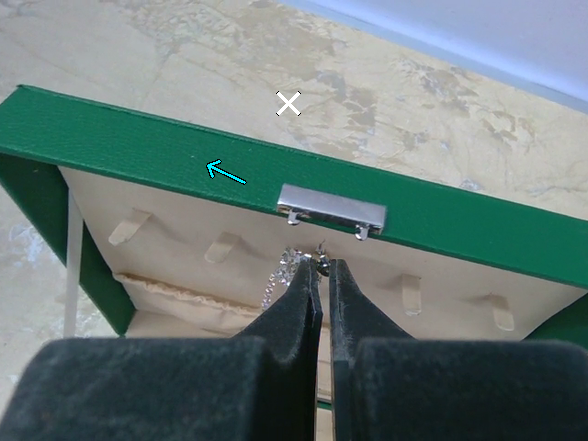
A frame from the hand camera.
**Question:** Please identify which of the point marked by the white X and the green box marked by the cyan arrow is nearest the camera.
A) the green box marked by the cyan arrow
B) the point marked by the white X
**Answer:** A

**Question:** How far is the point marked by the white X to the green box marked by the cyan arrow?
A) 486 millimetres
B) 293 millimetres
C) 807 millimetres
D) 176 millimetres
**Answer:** B

